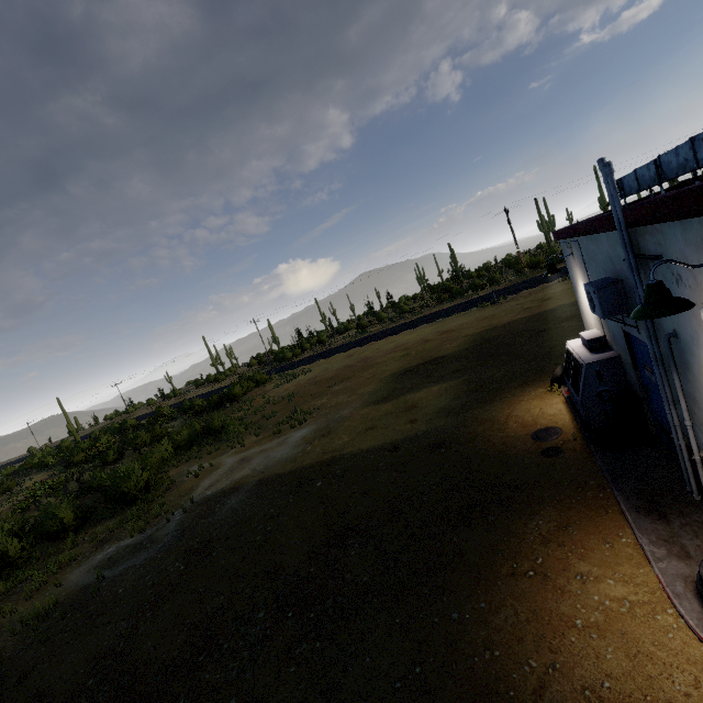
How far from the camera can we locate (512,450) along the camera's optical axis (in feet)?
27.2

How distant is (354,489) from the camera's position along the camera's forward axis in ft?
31.8

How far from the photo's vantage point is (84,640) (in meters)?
8.09

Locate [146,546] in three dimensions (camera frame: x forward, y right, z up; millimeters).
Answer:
(11797, -6875, -6544)

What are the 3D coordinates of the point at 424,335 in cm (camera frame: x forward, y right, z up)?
(2927, 608, 133)

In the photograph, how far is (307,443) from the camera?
15.2 meters

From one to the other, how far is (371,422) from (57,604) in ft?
37.2

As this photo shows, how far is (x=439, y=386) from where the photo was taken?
50.2 feet

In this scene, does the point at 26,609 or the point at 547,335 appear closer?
the point at 26,609

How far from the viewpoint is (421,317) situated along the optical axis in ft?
135

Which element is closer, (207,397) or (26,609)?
(26,609)

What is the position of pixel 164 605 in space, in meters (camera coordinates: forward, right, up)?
(8.06, -4.30, -5.83)

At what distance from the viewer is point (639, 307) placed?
329 centimetres

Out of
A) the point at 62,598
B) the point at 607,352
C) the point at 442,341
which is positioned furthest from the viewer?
the point at 442,341

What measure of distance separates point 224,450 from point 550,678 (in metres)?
18.9

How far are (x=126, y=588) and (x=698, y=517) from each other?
41.3ft

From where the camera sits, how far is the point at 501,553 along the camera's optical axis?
18.5 ft

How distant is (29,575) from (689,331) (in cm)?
2001

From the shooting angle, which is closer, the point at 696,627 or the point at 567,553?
the point at 696,627

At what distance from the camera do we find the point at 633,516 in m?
5.17

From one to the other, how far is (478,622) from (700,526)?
10.5 ft

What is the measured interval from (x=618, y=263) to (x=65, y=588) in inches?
671

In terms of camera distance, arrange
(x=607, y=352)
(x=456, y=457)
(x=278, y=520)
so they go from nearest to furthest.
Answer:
(x=607, y=352) < (x=456, y=457) < (x=278, y=520)
